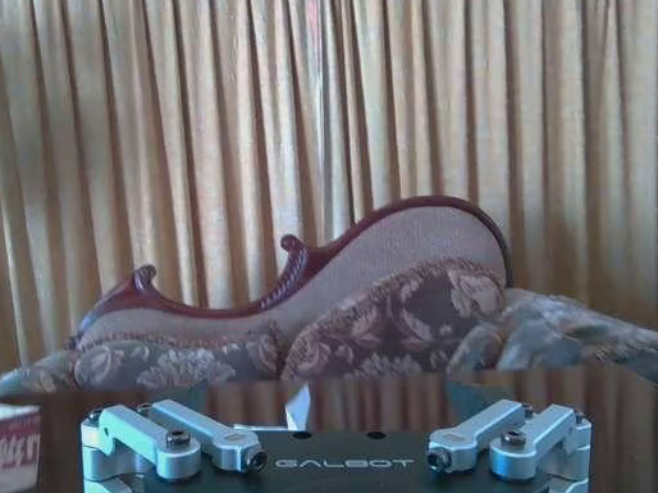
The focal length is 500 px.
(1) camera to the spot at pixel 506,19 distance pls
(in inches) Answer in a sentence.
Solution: Along the camera's viewing axis, the spot at pixel 506,19 is 94.0in out.
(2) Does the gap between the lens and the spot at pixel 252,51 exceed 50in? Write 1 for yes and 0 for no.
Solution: 1
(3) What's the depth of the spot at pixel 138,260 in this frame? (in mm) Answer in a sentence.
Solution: The camera is separated from the spot at pixel 138,260 by 2406mm.
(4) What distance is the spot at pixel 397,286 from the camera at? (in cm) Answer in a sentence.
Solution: From where the picture was taken, the spot at pixel 397,286 is about 162.0cm away.
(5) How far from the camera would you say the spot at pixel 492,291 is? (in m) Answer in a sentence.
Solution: Measured from the camera, the spot at pixel 492,291 is 1.621m away.
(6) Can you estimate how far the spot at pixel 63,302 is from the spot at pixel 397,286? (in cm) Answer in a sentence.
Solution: The vector from the spot at pixel 397,286 to the spot at pixel 63,302 has a length of 175.4cm.
